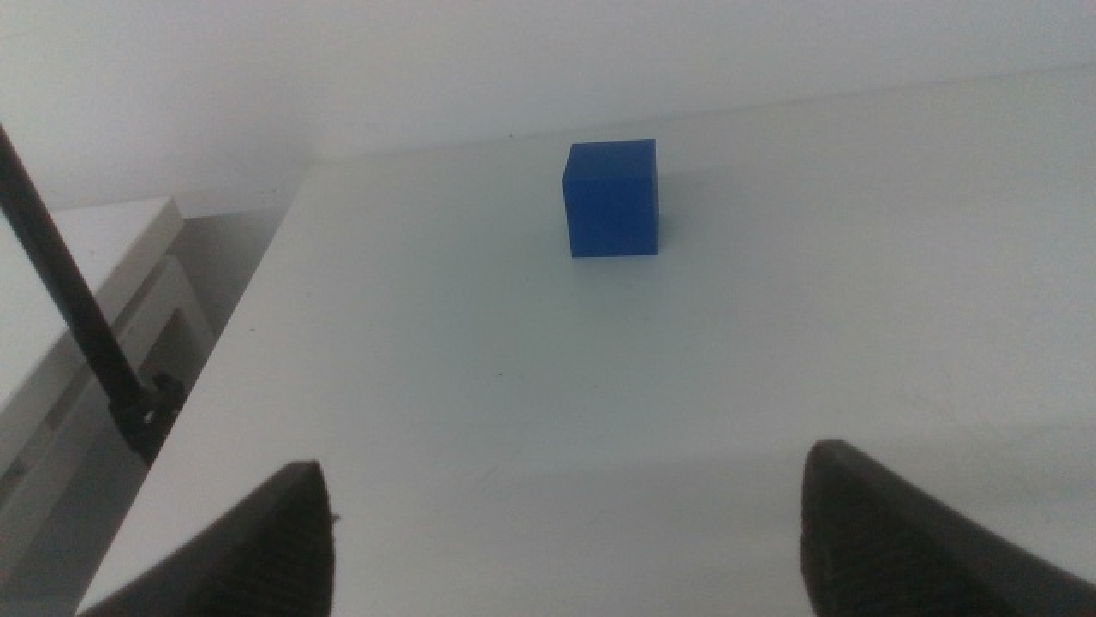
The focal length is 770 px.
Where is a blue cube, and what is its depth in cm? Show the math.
Position in the image: (612, 199)
Edges: (608, 140), (612, 255)
Apparent size = √((612 − 608)² + (255 − 140)²) = 115 px
Real size ≈ 6.6 cm
Distance = focal length × real size / apparent size = 770 × 6.6 / 115 = 44.2 cm
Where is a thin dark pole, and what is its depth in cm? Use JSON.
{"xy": [77, 300], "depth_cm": 41.3}
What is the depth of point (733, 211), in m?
0.463
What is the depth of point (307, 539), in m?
0.108
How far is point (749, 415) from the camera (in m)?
0.321
